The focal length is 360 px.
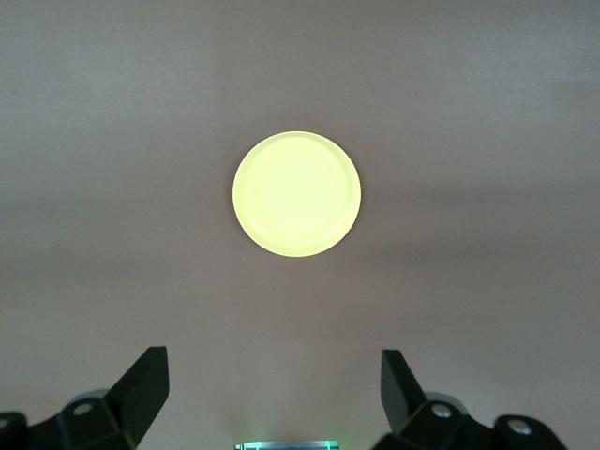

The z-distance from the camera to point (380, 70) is 19.6 inches.
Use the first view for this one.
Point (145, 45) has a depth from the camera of 19.0 inches.
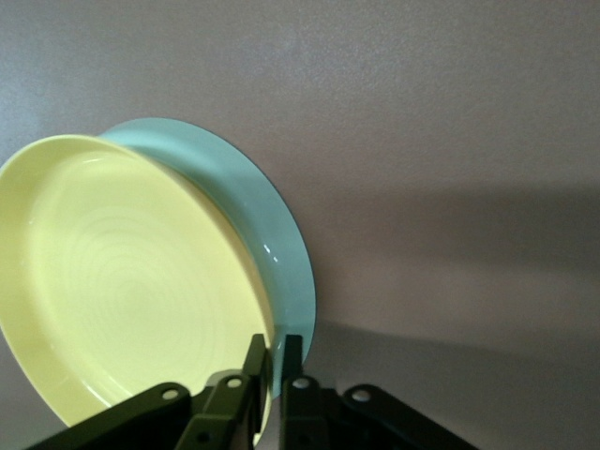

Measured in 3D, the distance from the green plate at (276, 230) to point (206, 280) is 1.7 inches.
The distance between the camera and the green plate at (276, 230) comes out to 6.8 inches.
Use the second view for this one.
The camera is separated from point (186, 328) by 7.6 inches.
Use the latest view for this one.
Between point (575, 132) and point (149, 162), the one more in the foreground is point (575, 132).
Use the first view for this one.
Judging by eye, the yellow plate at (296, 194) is 21.3 inches from the camera.
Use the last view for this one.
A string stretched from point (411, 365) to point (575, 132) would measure 4.5 inches.
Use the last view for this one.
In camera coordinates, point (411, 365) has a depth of 6.6 inches.
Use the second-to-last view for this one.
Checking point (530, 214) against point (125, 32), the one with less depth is point (125, 32).
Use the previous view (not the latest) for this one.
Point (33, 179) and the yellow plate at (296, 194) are 15.3 inches apart.
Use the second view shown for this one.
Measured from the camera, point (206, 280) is 7.1 inches away.
